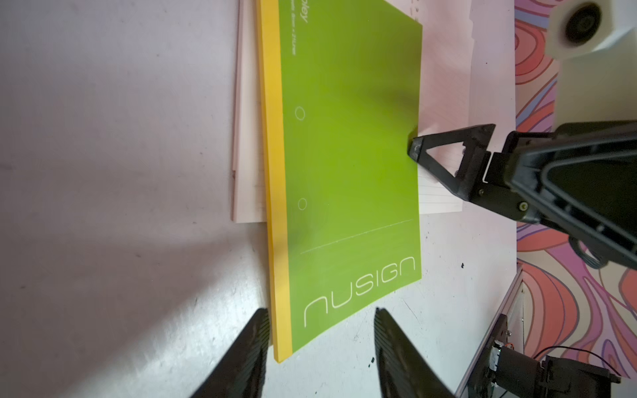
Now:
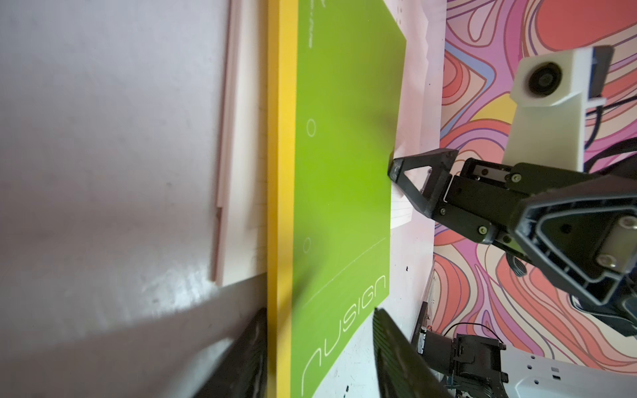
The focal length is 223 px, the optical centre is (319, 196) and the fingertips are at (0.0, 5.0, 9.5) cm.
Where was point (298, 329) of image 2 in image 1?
[297, 270]
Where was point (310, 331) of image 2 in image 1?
[311, 277]
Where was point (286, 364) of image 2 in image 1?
[285, 293]
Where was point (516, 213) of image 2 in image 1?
[511, 162]
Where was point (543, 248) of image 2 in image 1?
[560, 203]
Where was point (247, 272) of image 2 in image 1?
[255, 218]
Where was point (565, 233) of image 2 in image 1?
[599, 188]
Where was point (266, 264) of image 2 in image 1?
[266, 214]
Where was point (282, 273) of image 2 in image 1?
[276, 221]
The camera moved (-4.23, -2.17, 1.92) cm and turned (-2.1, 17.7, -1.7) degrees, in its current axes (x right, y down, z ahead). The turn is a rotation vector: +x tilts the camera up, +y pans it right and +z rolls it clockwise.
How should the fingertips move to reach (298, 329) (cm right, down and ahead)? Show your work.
In image 1: (297, 270)
Lens distortion: small
Without the rotation = (297, 270) rotated by (2.1, -17.7, 1.7) degrees = (221, 265)
Shift in x = 221 - 298 = -77 px
Pixels from centre = 221 - 319 = -98 px
Depth = (focal length * move right - pixels from centre * move ahead) / shift = (223 * (-4.23) - (-98) * 1.92) / (-77) = (-943.29 - (-188.16)) / (-77) = -755.13 / (-77) = 9.8 cm
Right of the camera ~ -0.9 cm
Down from the camera ~ 5.5 cm
Offset = (right, down, depth) - fingertips = (-0.9, 5.5, 9.8) - (0.0, 5.0, 9.5) = (-0.9, 0.5, 0.3) cm
Between the fingers? yes
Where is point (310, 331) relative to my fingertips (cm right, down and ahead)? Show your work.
In image 1: (311, 277)
Lens distortion: small
Without the rotation = (311, 277) rotated by (2.1, -17.7, 1.7) degrees = (237, 271)
Shift in x = 237 - 310 = -73 px
Pixels from centre = 237 - 319 = -82 px
Depth = (focal length * move right - pixels from centre * move ahead) / shift = (223 * (-4.23) - (-82) * 1.92) / (-73) = (-943.29 - (-157.44)) / (-73) = -785.85 / (-73) = 10.8 cm
Right of the camera ~ -0.5 cm
Down from the camera ~ 6.2 cm
Offset = (right, down, depth) - fingertips = (-0.5, 6.2, 10.8) - (0.0, 5.0, 9.5) = (-0.5, 1.2, 1.3) cm
Between the fingers? maybe
